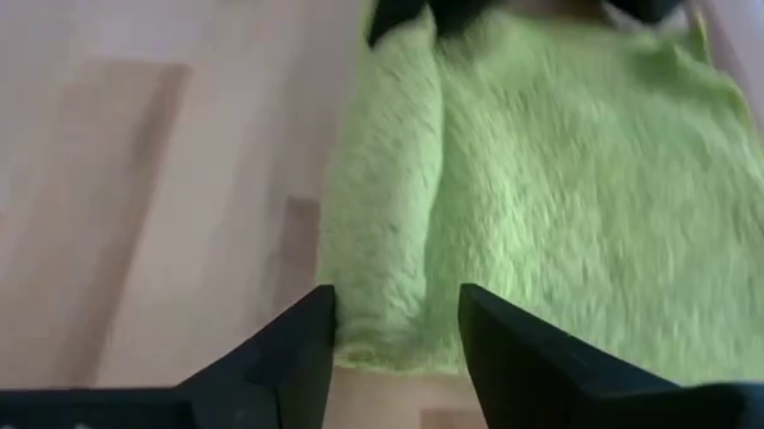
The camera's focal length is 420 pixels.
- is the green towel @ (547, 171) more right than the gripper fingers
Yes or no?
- Yes
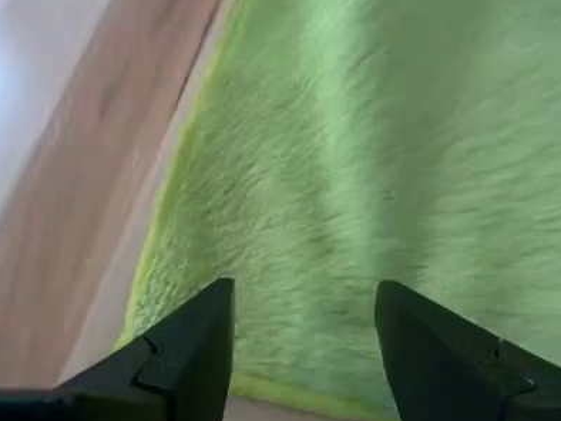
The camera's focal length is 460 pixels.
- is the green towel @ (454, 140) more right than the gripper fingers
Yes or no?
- Yes
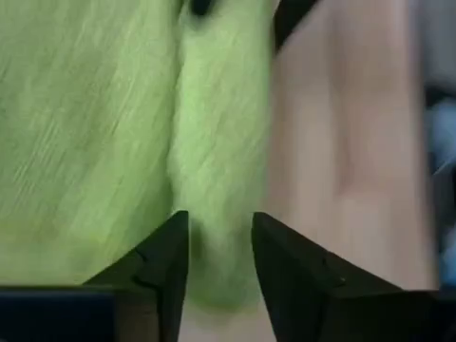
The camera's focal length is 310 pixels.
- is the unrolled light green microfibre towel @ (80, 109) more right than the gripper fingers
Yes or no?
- No
